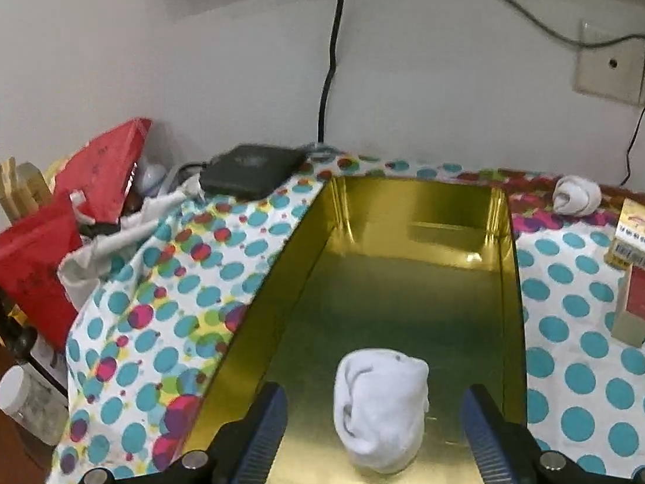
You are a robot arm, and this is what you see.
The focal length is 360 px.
Q: Can you estimate how wide the white cloth at (380, 388) actually is?
A: 0.04 m
Q: closest to cam between the white cloth at (380, 388) and the yellow box at (638, 237)?
A. the yellow box
B. the white cloth
A: B
Q: Please estimate how far the yellow box at (638, 237) lies from the white cloth at (380, 388).
A. 0.27 m
B. 0.13 m
C. 0.06 m
D. 0.03 m
A: A
